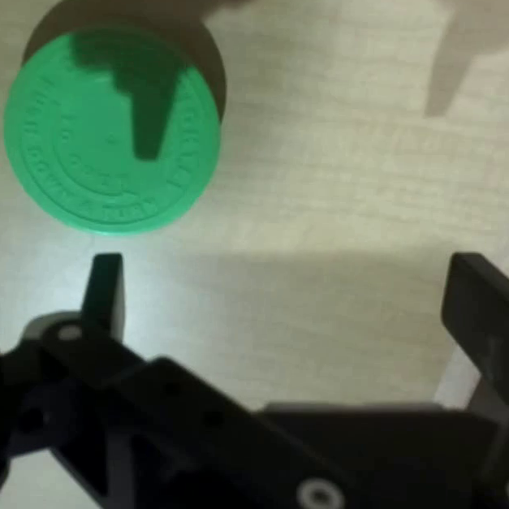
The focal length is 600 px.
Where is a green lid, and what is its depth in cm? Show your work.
Location: (112, 131)
Edge pixels: (4, 130), (219, 130)
Size in the image = 219 - 4 = 215 px
Actual size ≈ 7.0 cm
Depth = focal length · actual size / size in the image = 600 · 7.0 / 215 = 19.5 cm
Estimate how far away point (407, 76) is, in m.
0.205
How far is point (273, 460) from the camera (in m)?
0.074
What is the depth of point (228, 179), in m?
0.219
